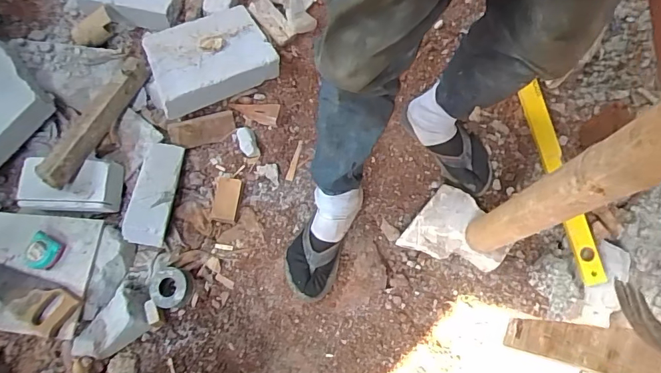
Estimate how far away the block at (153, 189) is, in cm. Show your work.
Edges: (164, 143), (140, 244)
Real size ≈ 22.2 cm
Size in pixels = √((164 − 140)² + (244 − 143)²) = 104 px
Focal length ≈ 440 px
Distance from the camera = focal length × real size ÷ size in pixels = 440 × 22.2 ÷ 104 = 93.9 cm
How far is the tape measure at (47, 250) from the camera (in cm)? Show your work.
Edges: (50, 234), (32, 268)
Real size ≈ 7.7 cm
Size in pixels = √((50 − 32)² + (268 − 234)²) = 38 px
Distance from the camera = focal length × real size ÷ size in pixels = 440 × 7.7 ÷ 38 = 89.2 cm
